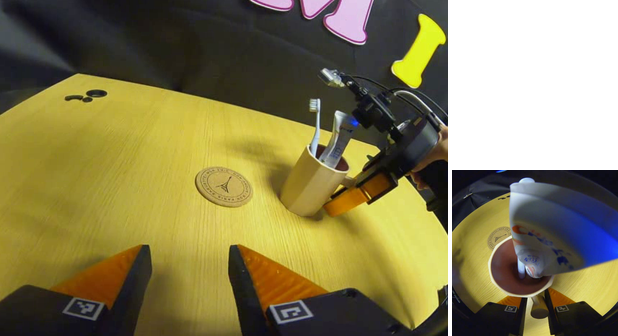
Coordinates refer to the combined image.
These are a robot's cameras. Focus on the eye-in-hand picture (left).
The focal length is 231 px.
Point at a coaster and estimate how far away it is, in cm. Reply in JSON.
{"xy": [224, 186], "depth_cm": 33.9}
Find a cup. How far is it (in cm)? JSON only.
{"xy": [308, 182], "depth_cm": 29.5}
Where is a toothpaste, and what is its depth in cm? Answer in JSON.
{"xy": [338, 138], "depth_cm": 29.1}
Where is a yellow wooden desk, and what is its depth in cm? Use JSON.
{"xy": [44, 200], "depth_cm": 23.3}
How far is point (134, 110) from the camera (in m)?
0.496
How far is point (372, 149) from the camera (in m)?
0.633
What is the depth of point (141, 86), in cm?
62.0
